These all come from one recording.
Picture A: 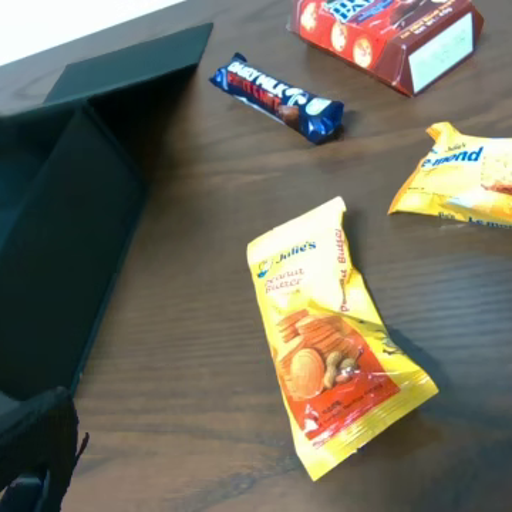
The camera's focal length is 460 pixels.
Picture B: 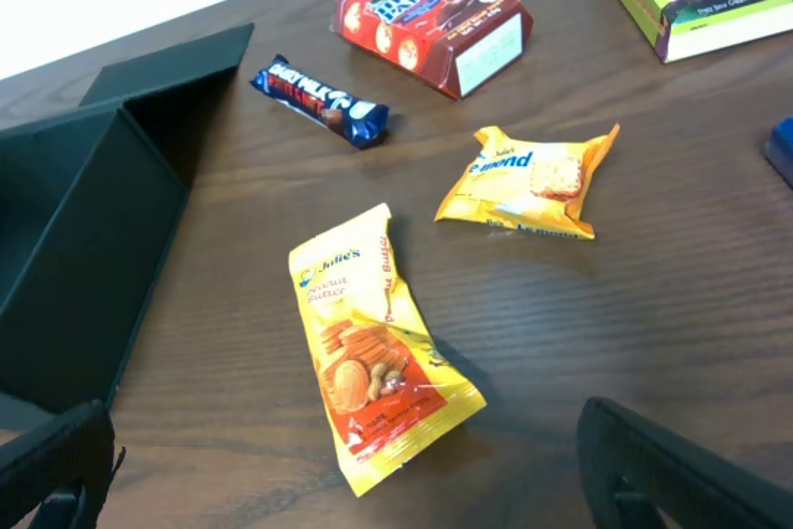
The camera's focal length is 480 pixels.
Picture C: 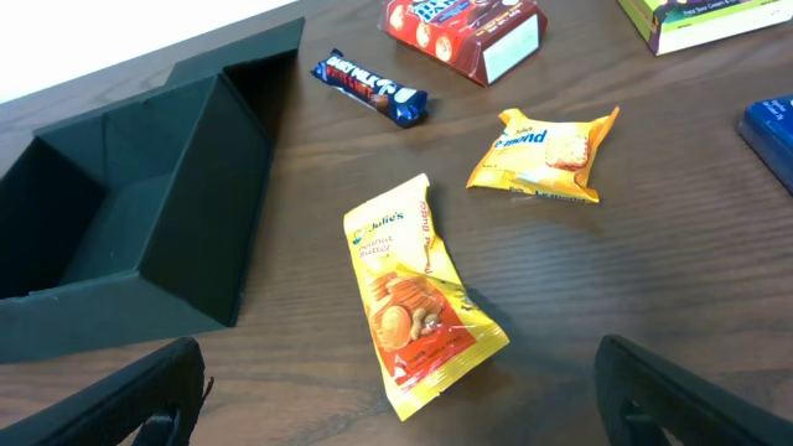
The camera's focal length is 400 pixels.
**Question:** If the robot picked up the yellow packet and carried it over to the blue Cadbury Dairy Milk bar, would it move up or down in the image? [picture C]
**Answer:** up

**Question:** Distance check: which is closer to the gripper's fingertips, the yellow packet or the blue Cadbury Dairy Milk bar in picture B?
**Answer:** the yellow packet

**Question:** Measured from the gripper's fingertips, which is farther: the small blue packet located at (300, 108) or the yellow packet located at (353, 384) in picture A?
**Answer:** the small blue packet

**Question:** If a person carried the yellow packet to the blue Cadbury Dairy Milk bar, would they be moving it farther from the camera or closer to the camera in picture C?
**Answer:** farther

